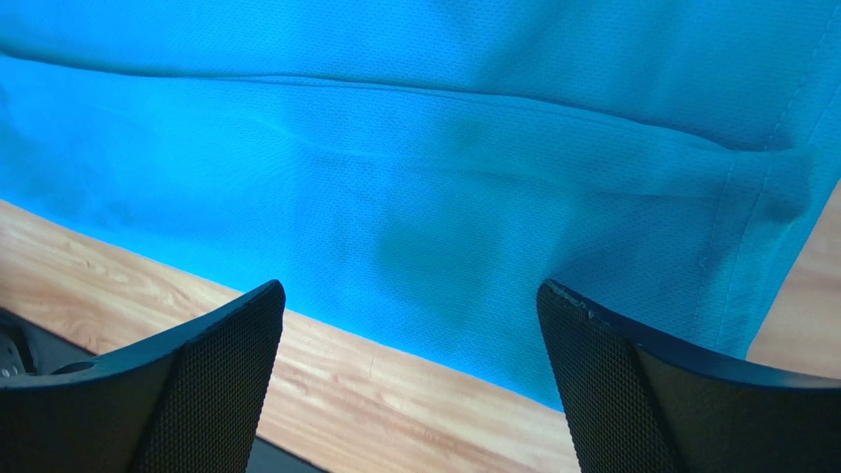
approach-axis distance from the fingertips to the blue cloth at x=407, y=155 = 39 mm.
the blue cloth at x=407, y=155 sideways correction = Left: 2 mm.
